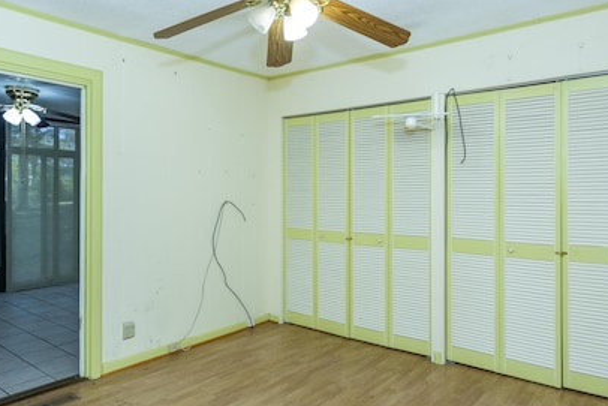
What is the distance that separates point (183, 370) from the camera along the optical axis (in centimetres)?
340

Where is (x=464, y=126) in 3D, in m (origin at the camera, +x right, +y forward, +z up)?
(1.23, 3.49, 0.59)

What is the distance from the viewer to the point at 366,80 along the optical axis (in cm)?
396

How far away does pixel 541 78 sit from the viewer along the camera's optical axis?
10.3ft

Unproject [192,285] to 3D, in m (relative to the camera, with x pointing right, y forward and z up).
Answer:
(-0.98, 3.94, -0.72)

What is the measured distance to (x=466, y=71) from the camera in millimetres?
3441

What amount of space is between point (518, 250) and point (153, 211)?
9.14 feet

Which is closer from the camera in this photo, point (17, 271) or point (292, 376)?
point (292, 376)

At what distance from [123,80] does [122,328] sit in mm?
1895

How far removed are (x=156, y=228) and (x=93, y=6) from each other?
5.50 feet

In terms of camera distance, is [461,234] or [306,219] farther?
[306,219]

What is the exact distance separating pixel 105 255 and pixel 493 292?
113 inches

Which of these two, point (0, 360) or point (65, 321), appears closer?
point (0, 360)

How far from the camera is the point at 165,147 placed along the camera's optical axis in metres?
3.70

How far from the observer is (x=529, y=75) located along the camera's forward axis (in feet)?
10.4

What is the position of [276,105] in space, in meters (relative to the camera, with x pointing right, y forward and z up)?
(-0.29, 4.62, 1.00)

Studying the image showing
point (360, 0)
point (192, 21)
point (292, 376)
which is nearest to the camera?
point (192, 21)

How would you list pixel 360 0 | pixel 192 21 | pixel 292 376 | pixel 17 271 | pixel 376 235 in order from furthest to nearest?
pixel 17 271 > pixel 376 235 > pixel 292 376 > pixel 360 0 > pixel 192 21

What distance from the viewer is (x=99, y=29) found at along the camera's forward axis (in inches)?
126

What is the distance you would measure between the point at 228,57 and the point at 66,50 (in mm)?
1313

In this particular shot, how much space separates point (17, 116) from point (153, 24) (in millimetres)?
2425

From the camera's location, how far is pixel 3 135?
5.83m

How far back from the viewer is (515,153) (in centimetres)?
326
